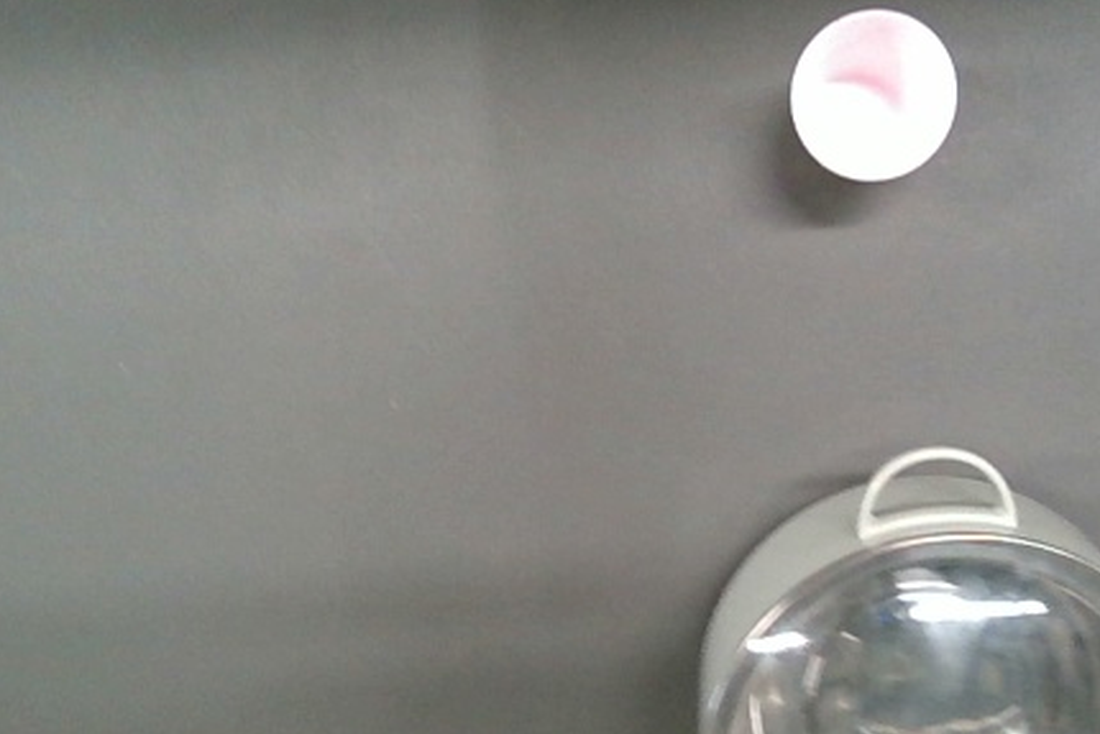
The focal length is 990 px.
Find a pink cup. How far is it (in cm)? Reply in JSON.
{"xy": [873, 95], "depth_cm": 53.2}
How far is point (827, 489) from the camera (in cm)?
57.3
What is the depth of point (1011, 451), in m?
0.564
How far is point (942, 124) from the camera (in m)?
0.468
